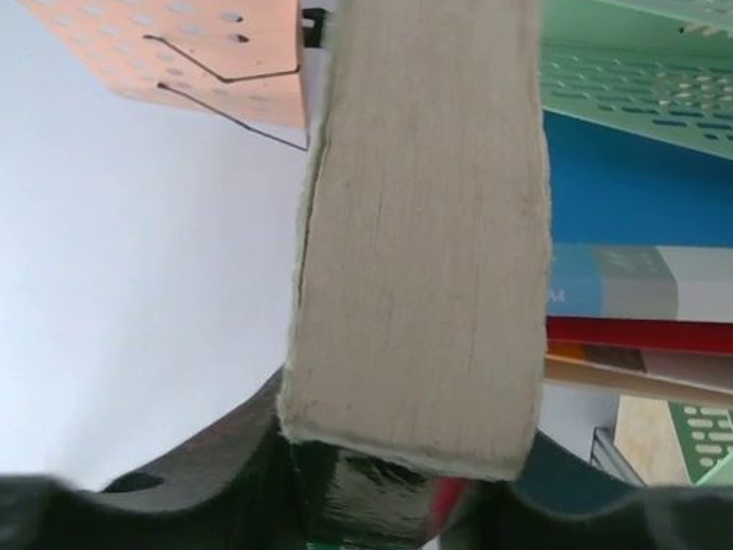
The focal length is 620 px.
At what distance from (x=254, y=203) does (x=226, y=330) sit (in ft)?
0.628

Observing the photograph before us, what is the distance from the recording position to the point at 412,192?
7.2 cm

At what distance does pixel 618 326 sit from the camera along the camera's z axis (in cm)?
35.2

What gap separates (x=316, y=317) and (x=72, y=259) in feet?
3.051

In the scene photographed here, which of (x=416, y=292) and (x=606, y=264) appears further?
(x=606, y=264)

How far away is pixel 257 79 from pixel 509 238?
2.017 feet

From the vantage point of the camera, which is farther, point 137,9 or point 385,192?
point 137,9

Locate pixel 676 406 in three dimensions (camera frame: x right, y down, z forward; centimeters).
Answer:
(27.8, 11.8, 54.6)

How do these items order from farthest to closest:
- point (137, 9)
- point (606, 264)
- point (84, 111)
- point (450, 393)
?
point (84, 111)
point (137, 9)
point (606, 264)
point (450, 393)

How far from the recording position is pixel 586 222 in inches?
14.85

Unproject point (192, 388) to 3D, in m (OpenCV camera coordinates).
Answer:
(-0.259, 0.168, 0.942)

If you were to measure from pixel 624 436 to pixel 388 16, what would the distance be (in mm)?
879

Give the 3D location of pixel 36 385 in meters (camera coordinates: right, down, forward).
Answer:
(-0.493, 0.165, 0.950)

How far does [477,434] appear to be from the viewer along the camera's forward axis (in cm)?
6.5

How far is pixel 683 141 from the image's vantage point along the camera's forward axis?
15.66 inches

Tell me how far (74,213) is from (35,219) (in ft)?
0.186

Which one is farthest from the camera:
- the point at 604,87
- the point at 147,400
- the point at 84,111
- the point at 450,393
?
the point at 147,400

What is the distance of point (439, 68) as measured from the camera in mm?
76

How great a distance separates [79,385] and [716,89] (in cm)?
90.3

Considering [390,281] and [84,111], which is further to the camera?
[84,111]

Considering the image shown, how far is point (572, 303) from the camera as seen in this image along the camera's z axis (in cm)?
33.1

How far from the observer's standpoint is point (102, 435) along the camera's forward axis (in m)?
0.967

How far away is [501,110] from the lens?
75 millimetres
